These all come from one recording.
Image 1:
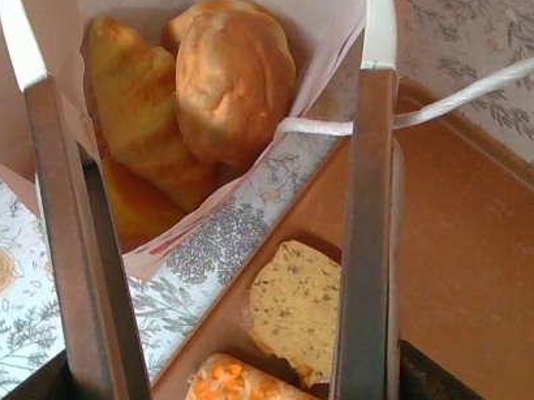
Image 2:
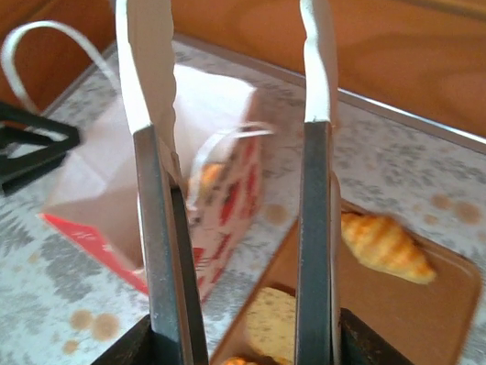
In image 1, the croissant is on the left.
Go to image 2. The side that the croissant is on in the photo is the right.
